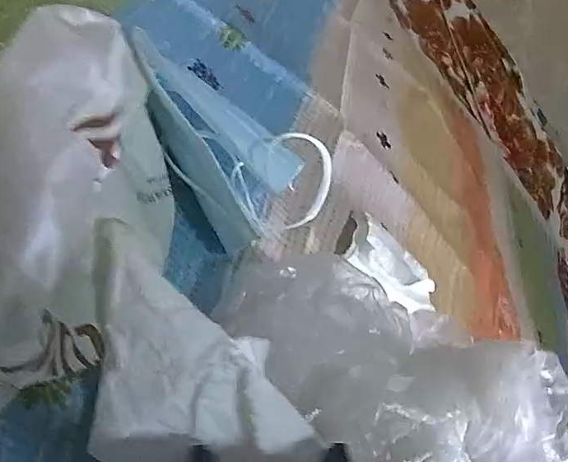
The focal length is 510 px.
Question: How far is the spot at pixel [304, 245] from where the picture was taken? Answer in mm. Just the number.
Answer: 253

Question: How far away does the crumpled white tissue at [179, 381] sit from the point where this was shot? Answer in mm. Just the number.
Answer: 111

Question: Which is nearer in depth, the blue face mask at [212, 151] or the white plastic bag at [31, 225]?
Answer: white plastic bag

